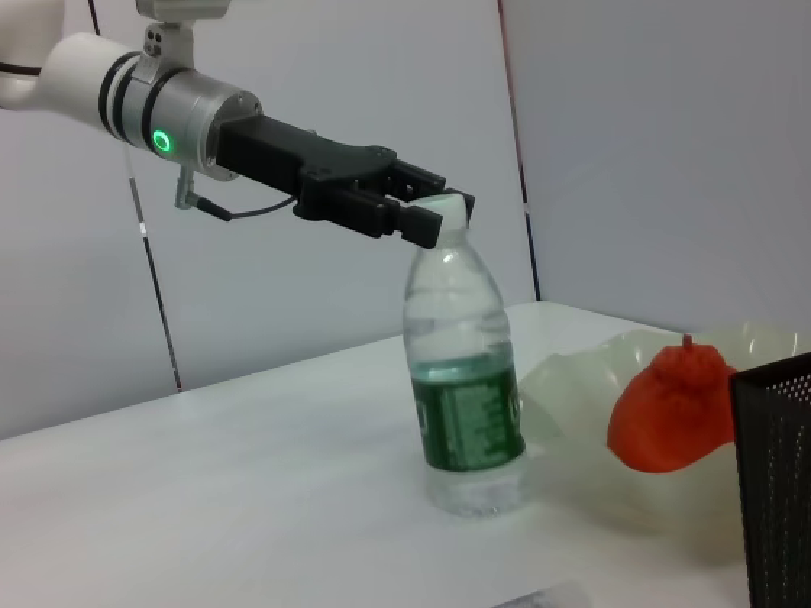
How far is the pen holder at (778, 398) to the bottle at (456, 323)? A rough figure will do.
Around 0.19 metres.
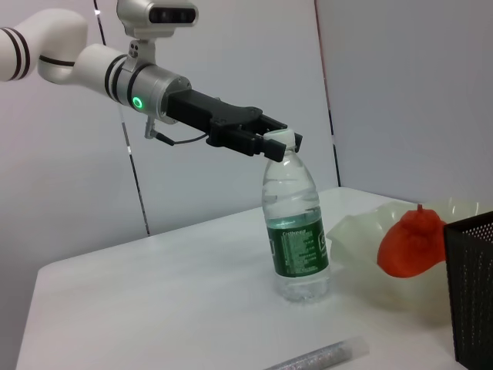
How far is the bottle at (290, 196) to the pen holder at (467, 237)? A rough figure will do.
Around 0.20 metres.
